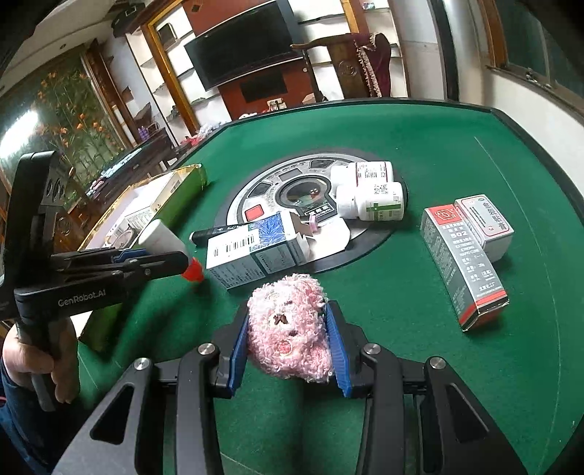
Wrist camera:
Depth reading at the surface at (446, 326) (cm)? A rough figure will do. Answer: 11
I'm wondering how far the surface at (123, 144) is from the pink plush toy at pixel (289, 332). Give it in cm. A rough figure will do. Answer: 352
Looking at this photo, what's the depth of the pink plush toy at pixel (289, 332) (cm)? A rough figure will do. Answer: 9
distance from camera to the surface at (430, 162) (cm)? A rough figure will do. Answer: 23
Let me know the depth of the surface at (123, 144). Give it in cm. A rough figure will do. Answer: 227
